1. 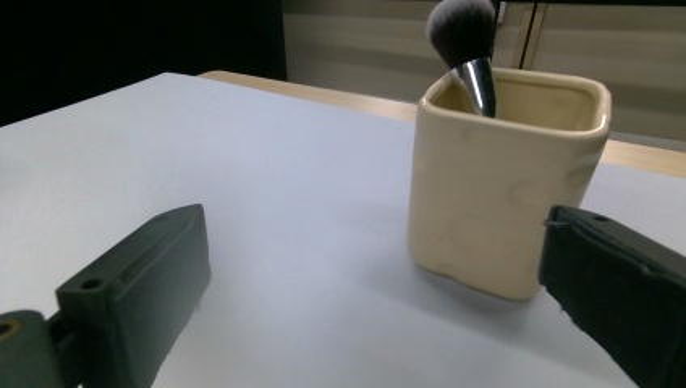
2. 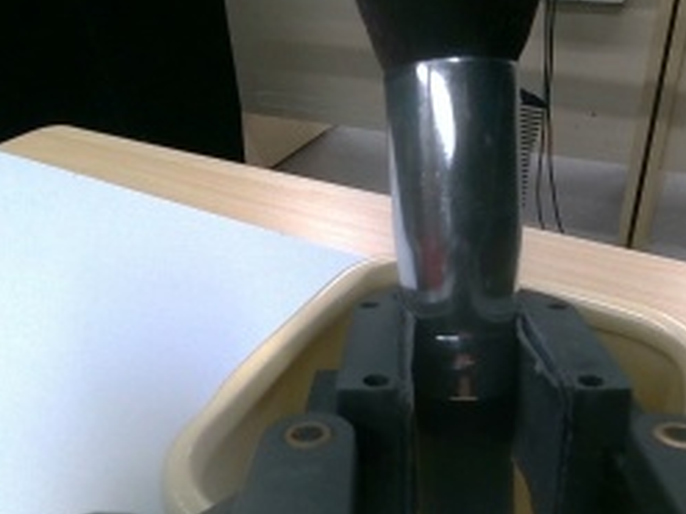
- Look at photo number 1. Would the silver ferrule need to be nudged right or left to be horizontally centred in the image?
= left
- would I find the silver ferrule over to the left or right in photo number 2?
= right
